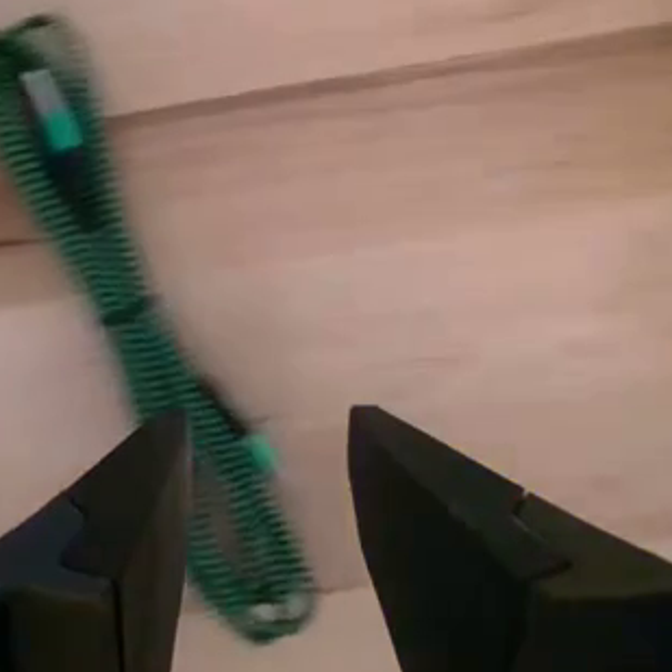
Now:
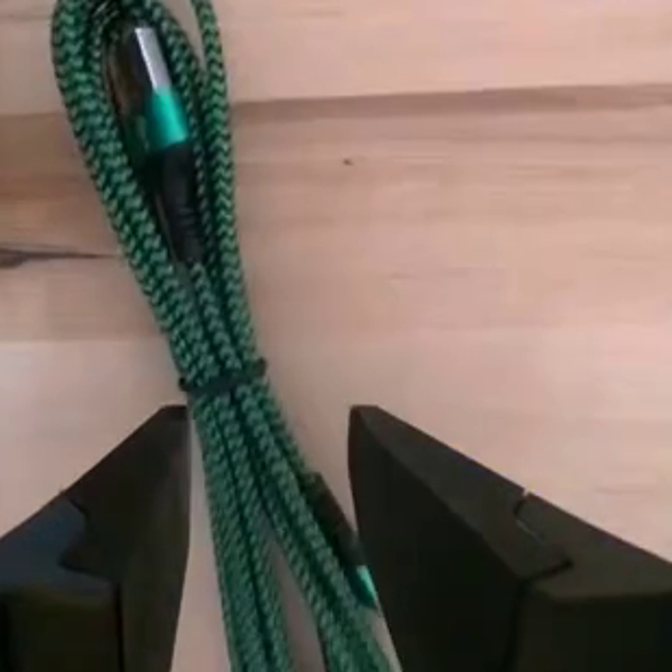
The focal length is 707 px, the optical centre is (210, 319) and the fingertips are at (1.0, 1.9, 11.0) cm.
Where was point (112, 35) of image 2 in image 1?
[16, 79]
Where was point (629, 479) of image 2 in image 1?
[441, 351]
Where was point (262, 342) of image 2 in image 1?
[153, 282]
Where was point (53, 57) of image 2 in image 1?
out of view
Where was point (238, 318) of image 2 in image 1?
[133, 269]
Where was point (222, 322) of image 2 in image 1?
[122, 272]
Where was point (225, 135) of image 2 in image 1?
[105, 141]
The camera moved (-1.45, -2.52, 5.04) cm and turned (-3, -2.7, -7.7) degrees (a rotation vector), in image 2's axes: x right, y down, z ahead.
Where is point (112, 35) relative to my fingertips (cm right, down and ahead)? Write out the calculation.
In image 1: (16, 79)
Lens distortion: small
Without the rotation = (16, 79) rotated by (3, 2.7, 7.7) degrees = (84, 18)
Parallax in x = 84 - 112 = -28 px
Pixels from centre = 84 - 210 = -126 px
Depth = (focal length * move right - pixels from centre * move ahead) / parallax = (707 * (-1.45) - (-126) * 5.04) / (-28) = (-1025.15 - (-635.04)) / (-28) = -390.11 / (-28) = 13.9 cm
Right of the camera = (x - centre x) * depth / focal length = (112 - 210) * 13.9 / 707 = -1.9 cm
Down from the camera = (y - centre y) * depth / focal length = (35 - 319) * 13.9 / 707 = -5.6 cm
Offset = (right, down, depth) - fingertips = (-1.9, -5.6, 13.9) - (1.0, 1.9, 11.0) = (-2.9, -7.5, 2.9) cm
If I closed now, would that point be between the fingertips? no
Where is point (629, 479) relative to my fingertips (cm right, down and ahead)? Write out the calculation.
In image 1: (441, 351)
Lens distortion: small
Without the rotation = (441, 351) rotated by (3, 2.7, 7.7) degrees = (474, 348)
Parallax in x = 474 - 629 = -155 px
Pixels from centre = 474 - 210 = 264 px
Depth = (focal length * move right - pixels from centre * move ahead) / parallax = (707 * (-1.45) - 264 * 5.04) / (-155) = (-1025.15 - 1330.56) / (-155) = -2355.71 / (-155) = 15.2 cm
Right of the camera = (x - centre x) * depth / focal length = (629 - 210) * 15.2 / 707 = 9.0 cm
Down from the camera = (y - centre y) * depth / focal length = (479 - 319) * 15.2 / 707 = 3.4 cm
Offset = (right, down, depth) - fingertips = (9.0, 3.4, 15.2) - (1.0, 1.9, 11.0) = (8.0, 1.5, 4.2) cm
If I closed now, would that point be between the fingertips? no
